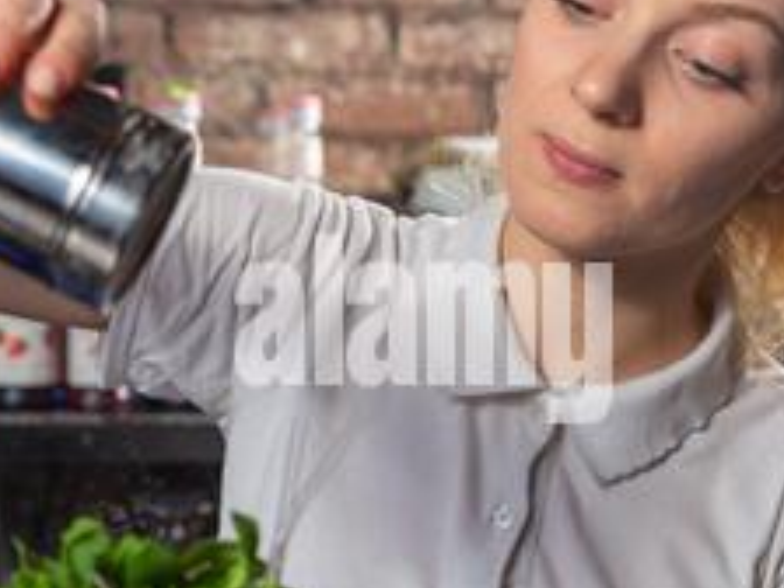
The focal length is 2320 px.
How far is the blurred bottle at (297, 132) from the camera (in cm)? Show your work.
Edge pixels: (303, 93), (303, 181)
Actual size ~ 10.2 cm
Apparent size = 181 - 93 = 88 px
Depth = focal length * actual size / apparent size = 2320 * 10.2 / 88 = 268.9 cm
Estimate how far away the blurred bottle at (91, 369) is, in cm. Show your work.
Edge pixels: (81, 328), (98, 411)
Actual size ~ 9.4 cm
Apparent size = sqrt((98 - 81)**2 + (411 - 328)**2) = 85 px
Depth = focal length * actual size / apparent size = 2320 * 9.4 / 85 = 256.6 cm
